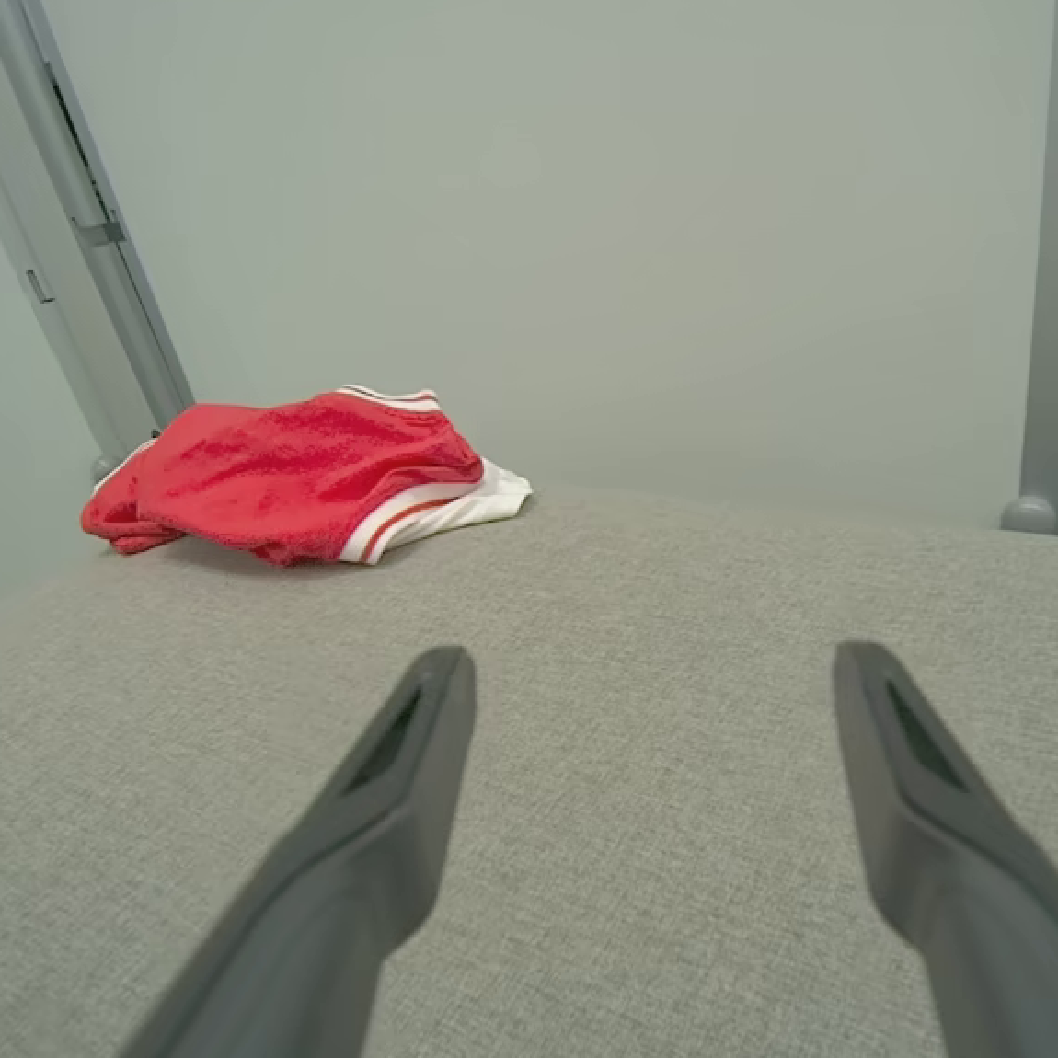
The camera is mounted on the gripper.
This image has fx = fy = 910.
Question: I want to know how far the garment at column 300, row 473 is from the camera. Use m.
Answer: 0.495

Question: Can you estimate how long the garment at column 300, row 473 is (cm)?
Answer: 25.3

